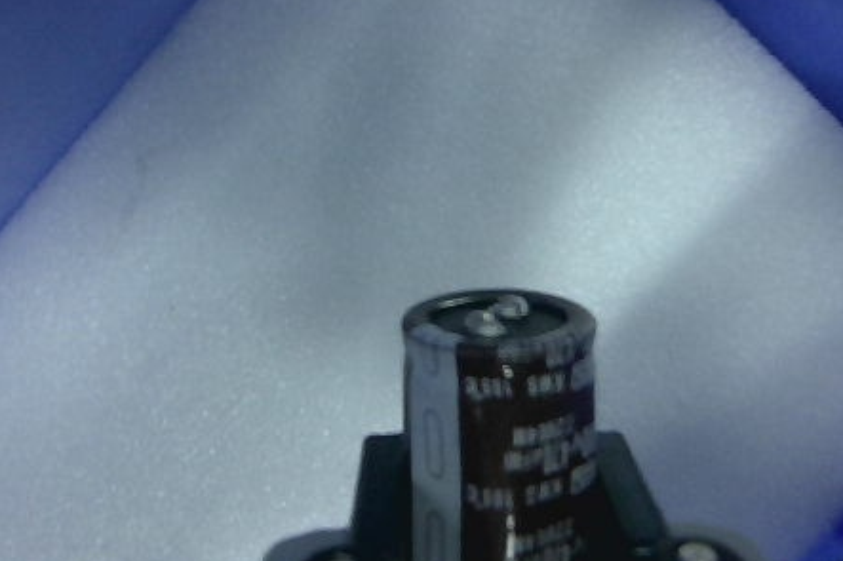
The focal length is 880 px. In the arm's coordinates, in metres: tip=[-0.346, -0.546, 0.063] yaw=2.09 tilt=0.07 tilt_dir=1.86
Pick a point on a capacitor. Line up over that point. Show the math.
Capacitor: at (501, 404)
Going straight down, the gripper lands at: (493, 486)
Gap right in the picture ≈ -0.002 m
Gap up in the picture ≈ 0.025 m
Picture right, in the arm's axes = (cos(yaw), sin(yaw)) = (cos(2.09), sin(2.09)) = (-0.496, 0.868)
Picture up, in the arm's axes = (-sin(yaw), cos(yaw)) = (-0.868, -0.496)
Move = gap right × picture right + gap up × picture up = -0.002 × (-0.496, 0.868) + 0.025 × (-0.868, -0.496) = (-0.021, -0.014) m
Target = tip + move = (-0.346, -0.546) + (-0.021, -0.014) = (-0.367, -0.560) m
Length of the move = √((-0.021)² + (-0.014)²) = 0.025 m
Lined up before moving (within 0.02 m)? 0.025 ≥ 0.02, so no
